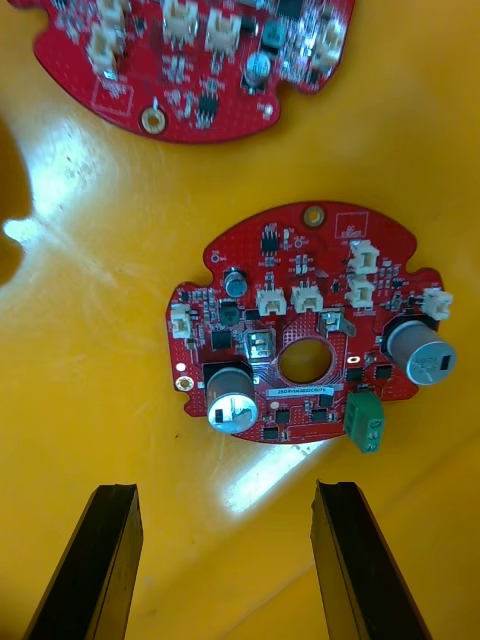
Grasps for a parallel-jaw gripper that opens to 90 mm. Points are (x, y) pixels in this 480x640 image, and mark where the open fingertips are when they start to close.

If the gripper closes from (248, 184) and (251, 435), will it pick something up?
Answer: Yes

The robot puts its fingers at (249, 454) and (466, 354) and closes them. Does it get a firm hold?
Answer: Yes

